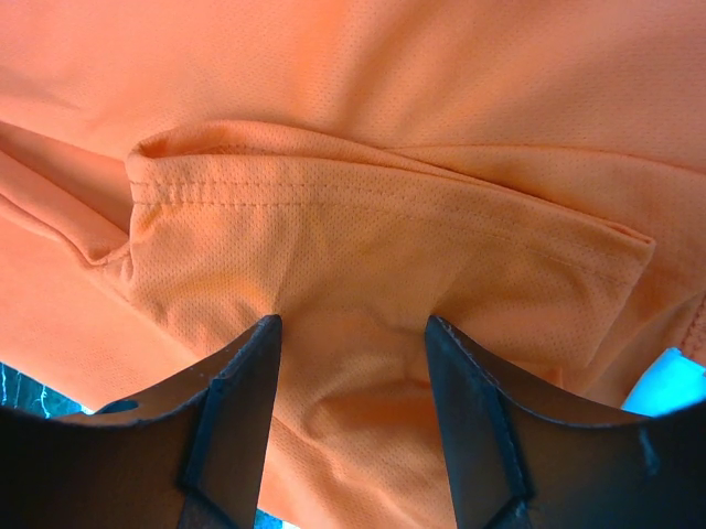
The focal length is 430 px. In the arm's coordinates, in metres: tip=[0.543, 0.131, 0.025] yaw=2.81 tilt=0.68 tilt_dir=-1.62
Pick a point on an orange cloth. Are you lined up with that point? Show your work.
Orange cloth: at (359, 170)
Where the gripper would land, going straight down: (352, 325)
Error right in the image: about 0.003 m
Error up in the image: about 0.052 m
Image right, in the arm's axes = (cos(yaw), sin(yaw)) = (cos(2.81), sin(2.81)) = (-0.946, 0.326)
Image up, in the arm's axes = (-sin(yaw), cos(yaw)) = (-0.326, -0.946)
Move = error right * image right + error up * image up = 0.003 * (-0.946, 0.326) + 0.052 * (-0.326, -0.946) = (-0.020, -0.048) m
Target = tip + move = (0.543, 0.131) + (-0.020, -0.048) = (0.523, 0.083) m
Distance to move = sqrt((-0.020)^2 + (-0.048)^2) = 0.052 m
Lined up (within 0.02 m)? 0.052 >= 0.02, so no
